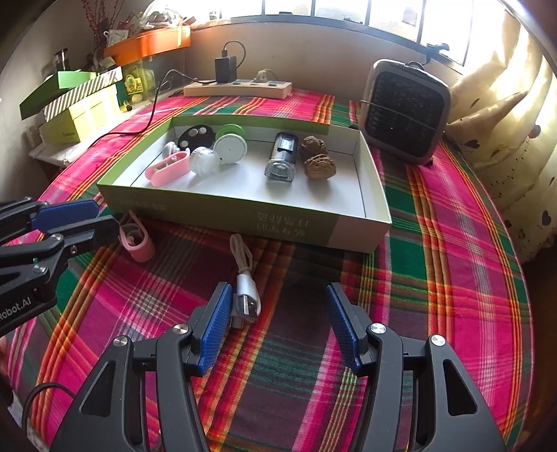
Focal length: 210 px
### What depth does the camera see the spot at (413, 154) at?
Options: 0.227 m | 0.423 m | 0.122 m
0.227 m

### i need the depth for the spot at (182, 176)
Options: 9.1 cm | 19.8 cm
19.8 cm

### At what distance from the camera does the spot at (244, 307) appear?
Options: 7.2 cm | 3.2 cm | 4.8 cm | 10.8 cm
10.8 cm

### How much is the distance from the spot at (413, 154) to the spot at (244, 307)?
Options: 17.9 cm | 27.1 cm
27.1 cm

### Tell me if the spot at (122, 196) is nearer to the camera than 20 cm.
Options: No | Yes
Yes

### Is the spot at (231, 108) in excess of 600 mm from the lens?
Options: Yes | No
No

